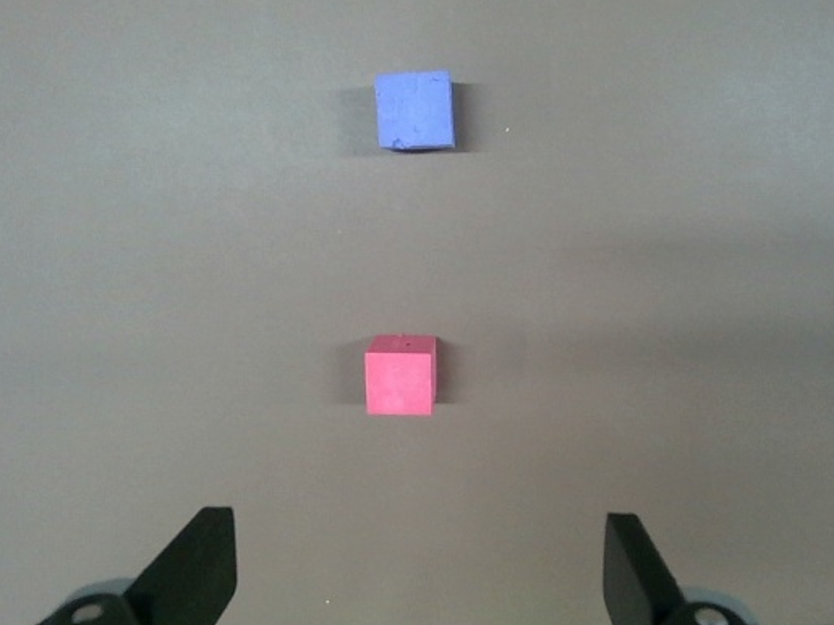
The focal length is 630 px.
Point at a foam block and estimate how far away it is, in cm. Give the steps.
Pixel: (413, 101)
Endpoints: (413, 74), (416, 150)
Apparent size = √((416 − 413)² + (150 − 74)²) = 76 px
Real size ≈ 6.0 cm
Distance from the camera = focal length × real size ÷ apparent size = 630 × 6.0 ÷ 76 = 49.7 cm
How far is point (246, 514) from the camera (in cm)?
66.3
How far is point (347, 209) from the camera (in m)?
0.591
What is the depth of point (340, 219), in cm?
59.3
